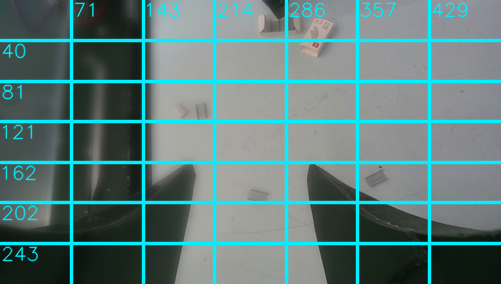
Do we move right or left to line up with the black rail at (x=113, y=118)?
Left
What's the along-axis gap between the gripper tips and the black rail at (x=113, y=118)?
About 20.1 cm
